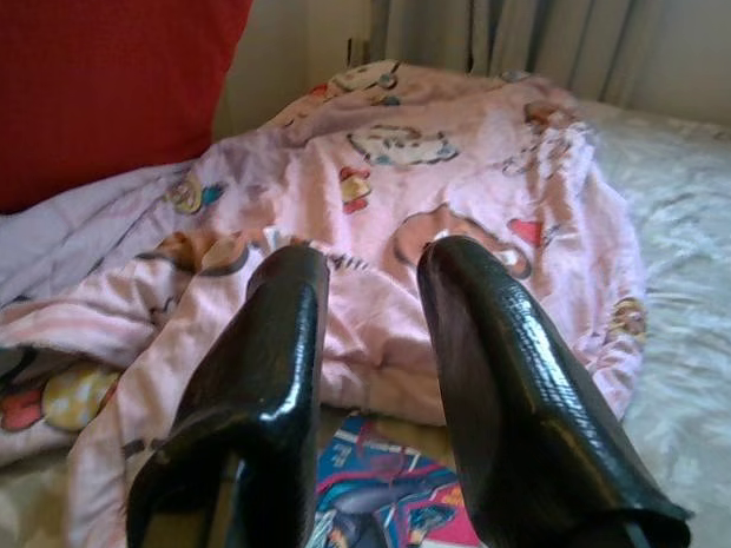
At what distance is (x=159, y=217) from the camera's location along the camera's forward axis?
2.113 feet

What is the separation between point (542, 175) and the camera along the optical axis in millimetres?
823

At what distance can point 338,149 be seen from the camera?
0.856m

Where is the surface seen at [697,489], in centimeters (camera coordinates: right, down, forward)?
(30.2, 19.6, 43.0)

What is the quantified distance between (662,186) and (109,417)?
0.978m

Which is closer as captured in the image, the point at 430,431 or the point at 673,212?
the point at 430,431

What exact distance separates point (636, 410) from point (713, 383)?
121mm

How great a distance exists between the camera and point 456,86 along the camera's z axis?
1.089m

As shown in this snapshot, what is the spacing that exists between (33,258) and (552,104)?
982mm

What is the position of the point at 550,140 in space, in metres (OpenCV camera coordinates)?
(0.349, -0.253, 0.896)

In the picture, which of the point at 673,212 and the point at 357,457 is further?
the point at 673,212

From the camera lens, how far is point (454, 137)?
0.929m

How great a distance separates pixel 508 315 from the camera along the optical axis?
0.068 metres

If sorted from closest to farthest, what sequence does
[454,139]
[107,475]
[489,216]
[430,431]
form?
[107,475] < [430,431] < [489,216] < [454,139]

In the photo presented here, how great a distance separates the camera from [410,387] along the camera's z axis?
438 mm

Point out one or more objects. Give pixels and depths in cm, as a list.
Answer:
- magazine [382,501]: 38.6 cm
- blanket [465,183]: 80.0 cm

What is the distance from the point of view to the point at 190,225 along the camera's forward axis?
2.154 ft

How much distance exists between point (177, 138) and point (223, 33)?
0.172 metres
